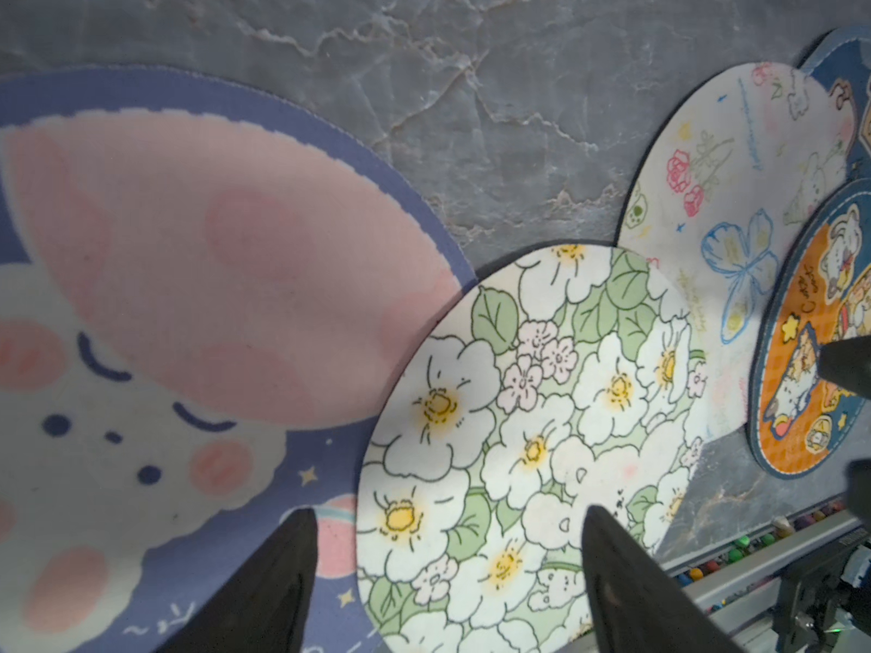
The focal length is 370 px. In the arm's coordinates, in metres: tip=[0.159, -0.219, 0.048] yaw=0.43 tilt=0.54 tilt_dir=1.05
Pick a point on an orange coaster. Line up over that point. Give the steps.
Orange coaster: at (840, 279)
Spot straight below the gripper: (394, 461)
Error right in the picture ≈ 0.273 m
Error up in the picture ≈ 0.051 m
Picture right, in the arm's axes = (cos(yaw), sin(yaw)) = (cos(0.43), sin(0.43)) = (0.909, 0.417)
Picture up, in the arm's axes = (-sin(yaw), cos(yaw)) = (-0.417, 0.909)
Move = error right · picture right + error up · picture up = 0.273 · (0.909, 0.417) + 0.051 · (-0.417, 0.909) = (0.227, 0.160) m
Goal = tip + move = (0.159, -0.219) + (0.227, 0.160) = (0.386, -0.059) m
Distance to move = √(0.227² + 0.160²) = 0.278 m
Lined up already (within 0.02 m)? 0.278 ≥ 0.02, so no
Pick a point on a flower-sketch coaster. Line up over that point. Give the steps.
Flower-sketch coaster: at (542, 416)
Spot straight below the gripper: (394, 461)
Error right in the picture ≈ 0.063 m
Error up in the picture ≈ 0.005 m
Picture right, in the arm's axes = (cos(yaw), sin(yaw)) = (cos(0.43), sin(0.43)) = (0.909, 0.417)
Picture up, in the arm's axes = (-sin(yaw), cos(yaw)) = (-0.417, 0.909)
Move = error right · picture right + error up · picture up = 0.063 · (0.909, 0.417) + 0.005 · (-0.417, 0.909) = (0.055, 0.031) m
Goal = tip + move = (0.159, -0.219) + (0.055, 0.031) = (0.214, -0.188) m
Distance to move = √(0.055² + 0.031²) = 0.063 m
Lined up already (within 0.02 m)? 0.063 ≥ 0.02, so no
